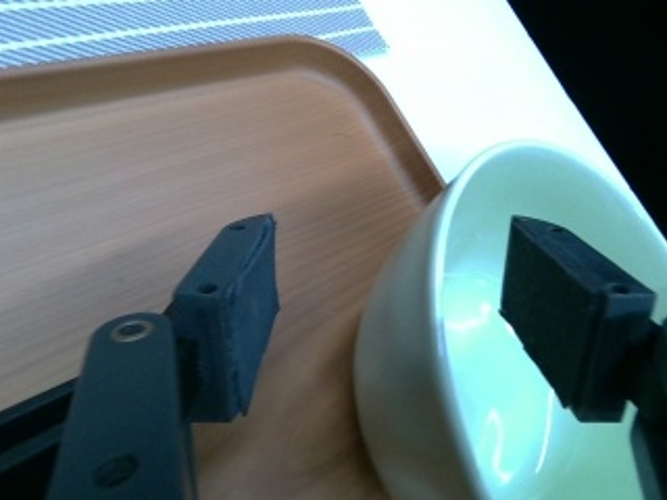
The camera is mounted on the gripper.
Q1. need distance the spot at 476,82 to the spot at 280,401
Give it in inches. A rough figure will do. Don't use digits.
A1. eight inches

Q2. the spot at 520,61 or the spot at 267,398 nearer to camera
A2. the spot at 267,398

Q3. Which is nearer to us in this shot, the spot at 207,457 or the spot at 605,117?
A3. the spot at 207,457

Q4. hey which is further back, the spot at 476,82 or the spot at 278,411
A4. the spot at 476,82

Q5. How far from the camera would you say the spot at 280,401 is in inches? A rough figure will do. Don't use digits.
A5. five inches

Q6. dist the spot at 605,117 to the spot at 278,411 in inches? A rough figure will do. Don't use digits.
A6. thirteen inches

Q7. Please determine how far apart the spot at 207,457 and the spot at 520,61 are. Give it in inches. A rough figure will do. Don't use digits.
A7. eleven inches

